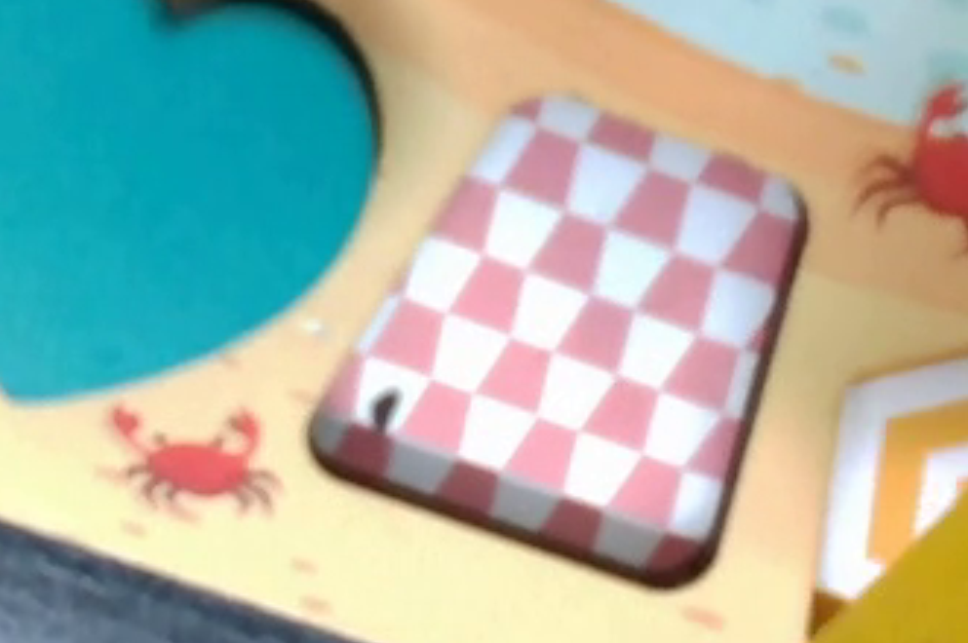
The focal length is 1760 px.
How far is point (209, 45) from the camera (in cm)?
12.3
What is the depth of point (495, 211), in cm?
13.7
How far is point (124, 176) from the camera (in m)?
0.126
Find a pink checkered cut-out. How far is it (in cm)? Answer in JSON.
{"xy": [568, 340], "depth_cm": 14.0}
